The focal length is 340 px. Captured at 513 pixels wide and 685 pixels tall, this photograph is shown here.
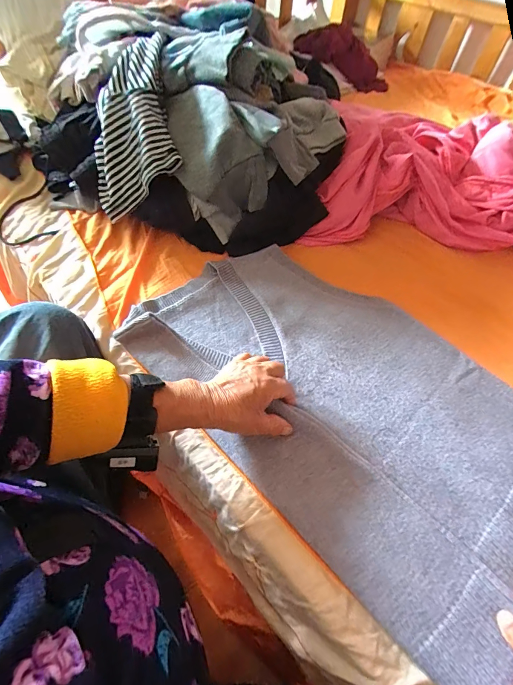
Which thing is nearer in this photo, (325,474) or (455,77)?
(325,474)

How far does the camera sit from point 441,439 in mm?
414

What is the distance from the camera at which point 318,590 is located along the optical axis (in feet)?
1.093

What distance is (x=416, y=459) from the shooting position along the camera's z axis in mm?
402

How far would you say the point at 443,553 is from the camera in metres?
0.341

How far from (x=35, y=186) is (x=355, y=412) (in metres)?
0.710

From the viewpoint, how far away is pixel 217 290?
54.3 cm

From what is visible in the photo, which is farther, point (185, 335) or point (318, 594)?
point (185, 335)

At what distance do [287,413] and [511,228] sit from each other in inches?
22.78

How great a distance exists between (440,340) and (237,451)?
0.343 metres

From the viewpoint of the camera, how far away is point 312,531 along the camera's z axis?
361 mm

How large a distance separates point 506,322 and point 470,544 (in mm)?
365

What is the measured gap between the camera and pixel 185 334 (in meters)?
0.497

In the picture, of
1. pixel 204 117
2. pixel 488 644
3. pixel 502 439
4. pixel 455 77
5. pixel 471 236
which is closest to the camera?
pixel 488 644

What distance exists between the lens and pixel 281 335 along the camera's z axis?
49.7 cm

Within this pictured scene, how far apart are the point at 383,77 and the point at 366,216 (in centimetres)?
96.4

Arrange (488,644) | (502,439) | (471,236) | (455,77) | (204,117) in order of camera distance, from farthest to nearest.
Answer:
(455,77)
(471,236)
(204,117)
(502,439)
(488,644)

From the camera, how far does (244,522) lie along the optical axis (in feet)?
1.194

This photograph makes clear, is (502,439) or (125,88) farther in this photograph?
(125,88)

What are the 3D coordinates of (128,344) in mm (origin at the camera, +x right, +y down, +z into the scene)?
(-177, 3, 466)

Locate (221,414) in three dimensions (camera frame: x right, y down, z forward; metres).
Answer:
(-0.037, 0.076, 0.355)

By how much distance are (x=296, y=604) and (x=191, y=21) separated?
95.9 centimetres

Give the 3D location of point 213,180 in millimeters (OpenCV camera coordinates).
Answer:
(-68, -253, 527)
